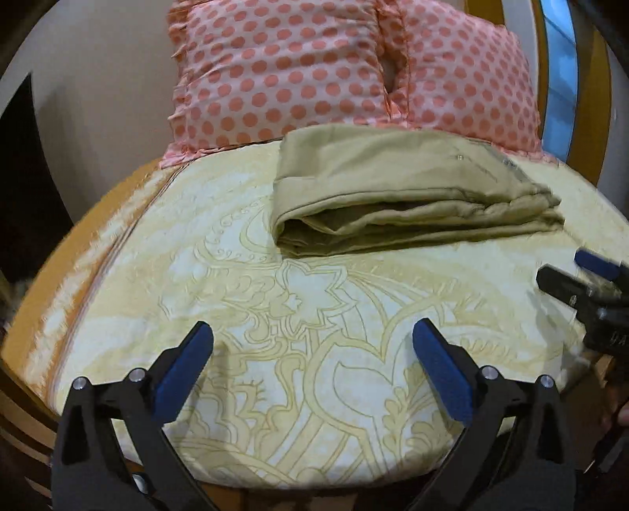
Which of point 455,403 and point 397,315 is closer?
point 455,403

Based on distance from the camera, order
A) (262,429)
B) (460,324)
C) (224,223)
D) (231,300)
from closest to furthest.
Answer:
(262,429), (460,324), (231,300), (224,223)

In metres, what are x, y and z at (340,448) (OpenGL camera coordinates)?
(0.011, -0.079, -0.077)

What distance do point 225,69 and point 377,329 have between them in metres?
0.493

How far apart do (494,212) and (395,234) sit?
0.095 m

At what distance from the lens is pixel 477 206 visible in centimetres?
15.6

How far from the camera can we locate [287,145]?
0.822ft

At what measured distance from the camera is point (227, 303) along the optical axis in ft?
0.457

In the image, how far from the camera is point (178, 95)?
399mm

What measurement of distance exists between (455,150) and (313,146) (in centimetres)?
19.9

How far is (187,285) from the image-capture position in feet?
0.501

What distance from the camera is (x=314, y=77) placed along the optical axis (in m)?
0.352

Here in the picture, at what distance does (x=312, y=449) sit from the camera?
0.077 m

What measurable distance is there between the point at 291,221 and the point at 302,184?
1.60 inches

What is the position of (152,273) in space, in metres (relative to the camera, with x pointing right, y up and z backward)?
(-0.131, -0.013, -0.164)

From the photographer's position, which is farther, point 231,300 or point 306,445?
point 231,300

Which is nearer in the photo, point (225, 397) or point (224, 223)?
point (225, 397)

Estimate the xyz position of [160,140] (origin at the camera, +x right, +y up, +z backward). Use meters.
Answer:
(-0.417, 0.319, -0.501)

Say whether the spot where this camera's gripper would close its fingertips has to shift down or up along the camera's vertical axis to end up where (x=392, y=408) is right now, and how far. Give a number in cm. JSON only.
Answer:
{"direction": "down", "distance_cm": 3.2}

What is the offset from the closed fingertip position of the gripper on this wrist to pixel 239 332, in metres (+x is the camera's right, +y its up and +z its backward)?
(-0.041, -0.006, 0.007)

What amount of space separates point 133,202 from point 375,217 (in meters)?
0.363

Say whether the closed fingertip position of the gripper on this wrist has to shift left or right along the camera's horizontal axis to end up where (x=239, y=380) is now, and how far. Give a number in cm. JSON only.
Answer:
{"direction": "left", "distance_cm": 3.6}

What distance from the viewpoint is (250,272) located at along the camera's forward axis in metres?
0.158

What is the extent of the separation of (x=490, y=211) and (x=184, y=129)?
0.572 m

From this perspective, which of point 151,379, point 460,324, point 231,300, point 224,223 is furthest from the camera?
point 224,223

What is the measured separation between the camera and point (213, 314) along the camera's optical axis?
0.133 metres

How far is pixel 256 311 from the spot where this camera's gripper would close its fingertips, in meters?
0.033
